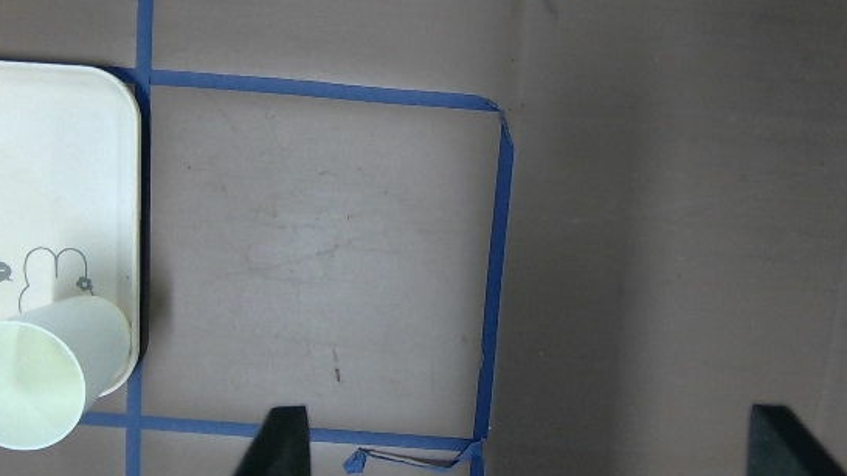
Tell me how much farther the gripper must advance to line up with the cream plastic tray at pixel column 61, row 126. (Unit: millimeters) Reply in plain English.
The remaining forward travel before the fingers are even with the cream plastic tray at pixel column 61, row 126 is 316 mm.
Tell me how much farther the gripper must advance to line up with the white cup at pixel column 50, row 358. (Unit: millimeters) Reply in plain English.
The remaining forward travel before the fingers are even with the white cup at pixel column 50, row 358 is 304 mm.
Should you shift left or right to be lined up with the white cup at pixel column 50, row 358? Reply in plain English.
The white cup at pixel column 50, row 358 lies to the gripper's left.
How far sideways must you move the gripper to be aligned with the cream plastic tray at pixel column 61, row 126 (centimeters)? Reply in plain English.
With respect to the gripper tips, the lateral displacement of the cream plastic tray at pixel column 61, row 126 is 29.0 cm to the left.
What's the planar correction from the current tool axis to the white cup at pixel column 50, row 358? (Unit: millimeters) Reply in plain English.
In the gripper frame, pointing the fingers straight at the white cup at pixel column 50, row 358 calls for a shift of 301 mm to the left and 110 mm down.
